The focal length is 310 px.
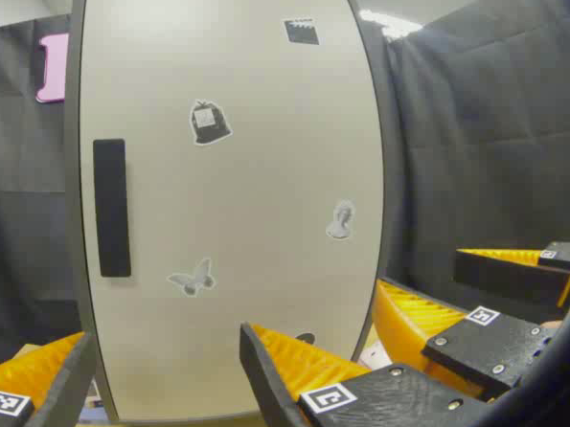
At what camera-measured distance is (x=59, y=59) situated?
0.71 m

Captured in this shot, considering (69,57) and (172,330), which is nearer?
(69,57)

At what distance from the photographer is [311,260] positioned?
368mm

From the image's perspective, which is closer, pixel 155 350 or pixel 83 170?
pixel 83 170

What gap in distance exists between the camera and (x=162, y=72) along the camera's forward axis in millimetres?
267

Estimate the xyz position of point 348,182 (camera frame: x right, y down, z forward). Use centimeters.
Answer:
(7.9, -4.0, 37.1)

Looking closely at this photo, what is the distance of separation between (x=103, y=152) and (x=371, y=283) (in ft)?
1.25

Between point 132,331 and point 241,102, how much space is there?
1.049ft

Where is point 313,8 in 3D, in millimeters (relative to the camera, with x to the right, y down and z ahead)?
(71, -297, 329)

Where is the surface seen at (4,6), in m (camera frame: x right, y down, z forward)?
(-1.597, -1.511, 0.858)

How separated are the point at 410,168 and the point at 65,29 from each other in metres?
1.36

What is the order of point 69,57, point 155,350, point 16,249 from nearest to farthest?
point 69,57 < point 155,350 < point 16,249

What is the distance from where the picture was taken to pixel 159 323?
313 mm

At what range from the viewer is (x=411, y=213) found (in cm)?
96.6

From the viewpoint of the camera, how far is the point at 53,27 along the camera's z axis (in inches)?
26.87

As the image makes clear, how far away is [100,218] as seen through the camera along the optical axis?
0.24 m

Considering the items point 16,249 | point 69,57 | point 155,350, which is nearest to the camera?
point 69,57

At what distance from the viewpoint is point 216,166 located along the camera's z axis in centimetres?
30.5

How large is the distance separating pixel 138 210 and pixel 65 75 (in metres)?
0.19

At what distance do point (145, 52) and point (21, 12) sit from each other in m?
2.28

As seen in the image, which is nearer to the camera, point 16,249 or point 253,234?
point 253,234

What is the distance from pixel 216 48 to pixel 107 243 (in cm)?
26.3

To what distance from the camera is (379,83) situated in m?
0.36
